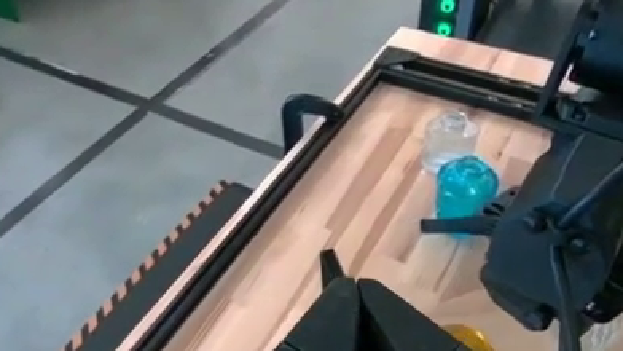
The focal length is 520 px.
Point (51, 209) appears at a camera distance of 1.92 meters.
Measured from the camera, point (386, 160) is 0.75 meters away.
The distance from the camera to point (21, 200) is 1.96 meters.
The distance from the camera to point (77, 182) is 2.01 meters.
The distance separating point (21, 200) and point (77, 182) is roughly 0.21 meters.
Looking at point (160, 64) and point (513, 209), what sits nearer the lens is point (513, 209).
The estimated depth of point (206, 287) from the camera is 0.59 meters.
